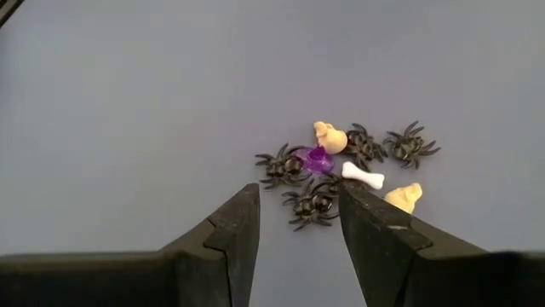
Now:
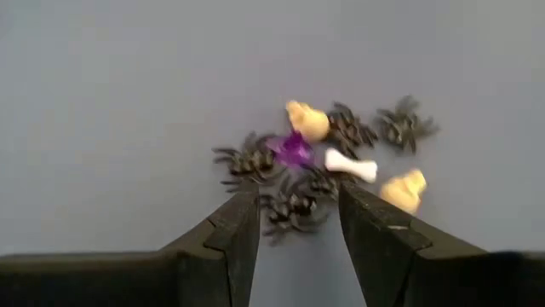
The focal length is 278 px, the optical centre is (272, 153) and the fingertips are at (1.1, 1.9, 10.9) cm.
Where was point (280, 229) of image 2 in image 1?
[303, 220]
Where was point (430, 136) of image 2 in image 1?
[432, 155]
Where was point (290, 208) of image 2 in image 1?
[312, 205]
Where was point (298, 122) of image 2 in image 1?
[322, 138]
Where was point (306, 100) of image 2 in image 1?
[330, 120]
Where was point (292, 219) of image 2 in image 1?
[313, 213]
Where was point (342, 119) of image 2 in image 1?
[358, 137]
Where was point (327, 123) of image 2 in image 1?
[345, 140]
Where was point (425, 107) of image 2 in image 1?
[429, 130]
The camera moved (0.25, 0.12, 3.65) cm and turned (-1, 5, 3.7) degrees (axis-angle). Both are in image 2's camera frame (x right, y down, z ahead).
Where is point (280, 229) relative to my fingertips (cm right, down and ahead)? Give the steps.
Match in image 1: (303, 220)
Lens distortion: small
With the camera's turn undone = (303, 220) rotated by (1, -5, -3.7) degrees = (283, 213)
Shift in y = 213 - 229 = -16 px
Pixels from centre = 213 - 153 = 60 px
Depth = (focal length × move down - pixels from centre × move ahead) / shift = (278 × 0.12 - 60 × 3.65) / (-16) = (33.36 - 219) / (-16) = -185.64 / (-16) = 11.6 cm
Right of the camera = (x - centre x) × depth / focal length = (280 - 272) × 11.6 / 278 = 0.3 cm
Down from the camera = (y - centre y) × depth / focal length = (229 - 153) × 11.6 / 278 = 3.2 cm
From the fingertips = (right, down, depth) - fingertips = (0.3, 3.2, 11.6) - (1.1, 1.9, 10.9) = (-0.8, 1.3, 0.7) cm
Between the fingers? maybe
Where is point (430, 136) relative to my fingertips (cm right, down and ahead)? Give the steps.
Match in image 1: (432, 155)
Lens distortion: small
With the camera's turn undone = (432, 155) rotated by (1, -5, -3.7) degrees = (401, 141)
Shift in x = 401 - 430 = -29 px
Pixels from centre = 401 - 272 = 129 px
Depth = (focal length × move right - pixels from centre × move ahead) / shift = (278 × 0.25 - 129 × 3.65) / (-29) = (69.5 - 470.85) / (-29) = -401.35 / (-29) = 13.8 cm
Right of the camera = (x - centre x) × depth / focal length = (430 - 272) × 13.8 / 278 = 7.8 cm
Down from the camera = (y - centre y) × depth / focal length = (136 - 153) × 13.8 / 278 = -0.8 cm
From the fingertips = (right, down, depth) - fingertips = (7.8, -0.8, 13.8) - (1.1, 1.9, 10.9) = (6.7, -2.7, 2.9) cm
Between the fingers? no
